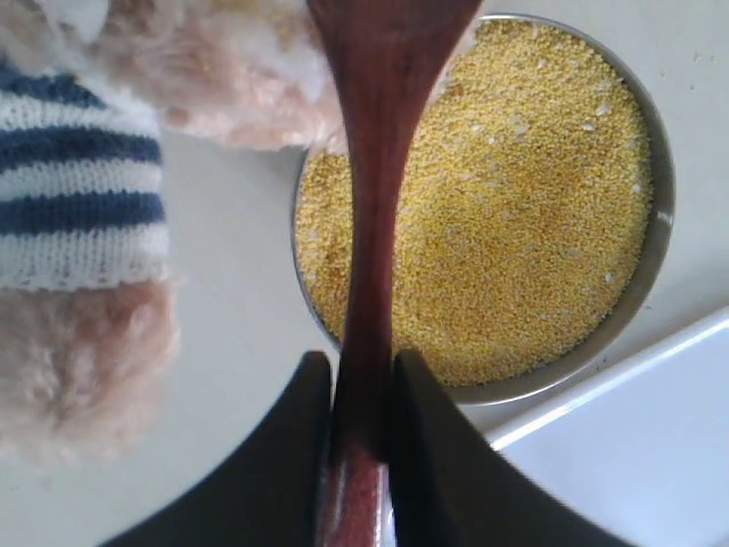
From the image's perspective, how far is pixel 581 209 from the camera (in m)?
0.227

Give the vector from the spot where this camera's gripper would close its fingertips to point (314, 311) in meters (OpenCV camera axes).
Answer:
(-0.018, -0.009, 0.088)

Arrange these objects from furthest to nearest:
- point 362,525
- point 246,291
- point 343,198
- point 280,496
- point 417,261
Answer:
point 246,291 > point 417,261 > point 343,198 > point 362,525 > point 280,496

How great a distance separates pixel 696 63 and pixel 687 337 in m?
0.150

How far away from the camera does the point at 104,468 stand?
282mm

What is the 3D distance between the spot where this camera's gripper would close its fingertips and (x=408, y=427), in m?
0.030

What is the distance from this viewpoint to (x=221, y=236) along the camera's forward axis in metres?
0.263

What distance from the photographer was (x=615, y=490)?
1.146 ft

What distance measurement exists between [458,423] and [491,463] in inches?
0.47

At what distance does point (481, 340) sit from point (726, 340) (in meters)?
0.193

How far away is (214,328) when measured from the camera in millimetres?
274

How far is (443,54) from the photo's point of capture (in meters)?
0.102

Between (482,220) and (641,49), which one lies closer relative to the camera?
(482,220)

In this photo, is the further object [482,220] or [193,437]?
[193,437]

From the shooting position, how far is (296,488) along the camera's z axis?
0.230 feet

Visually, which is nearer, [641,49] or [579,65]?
[579,65]

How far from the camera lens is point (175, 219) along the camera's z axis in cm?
25.8

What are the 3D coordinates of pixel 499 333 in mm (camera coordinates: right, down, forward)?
(57, 35, 235)

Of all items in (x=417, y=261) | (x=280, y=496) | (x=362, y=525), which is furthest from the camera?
(x=417, y=261)

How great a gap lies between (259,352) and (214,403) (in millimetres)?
35

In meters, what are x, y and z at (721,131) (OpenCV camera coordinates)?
(0.188, -0.062, 0.298)

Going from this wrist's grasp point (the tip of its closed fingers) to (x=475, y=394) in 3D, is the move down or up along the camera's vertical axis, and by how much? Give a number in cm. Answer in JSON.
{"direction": "down", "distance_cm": 2.8}

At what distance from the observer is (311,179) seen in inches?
7.83

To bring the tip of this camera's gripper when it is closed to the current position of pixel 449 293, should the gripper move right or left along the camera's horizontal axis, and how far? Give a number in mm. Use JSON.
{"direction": "right", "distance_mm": 36}

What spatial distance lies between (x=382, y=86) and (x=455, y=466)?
63 millimetres

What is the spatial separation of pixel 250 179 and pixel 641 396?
258 mm

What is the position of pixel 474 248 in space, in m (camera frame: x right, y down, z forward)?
(0.046, 0.000, 0.235)
